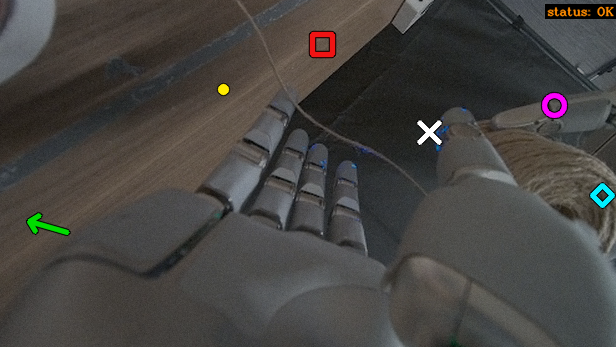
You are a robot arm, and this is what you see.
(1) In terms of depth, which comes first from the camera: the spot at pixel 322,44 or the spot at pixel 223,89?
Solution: The spot at pixel 223,89.
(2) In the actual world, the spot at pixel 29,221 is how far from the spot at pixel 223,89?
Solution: 177 millimetres.
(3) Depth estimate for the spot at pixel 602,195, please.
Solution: 125 millimetres.
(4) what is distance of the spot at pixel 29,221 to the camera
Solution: 210 millimetres.
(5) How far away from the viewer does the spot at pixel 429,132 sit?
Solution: 620 millimetres.
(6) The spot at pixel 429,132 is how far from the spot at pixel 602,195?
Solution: 522 millimetres.
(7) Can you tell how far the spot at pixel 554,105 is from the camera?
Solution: 165 millimetres.
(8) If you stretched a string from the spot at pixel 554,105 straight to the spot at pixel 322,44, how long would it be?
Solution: 336 millimetres.
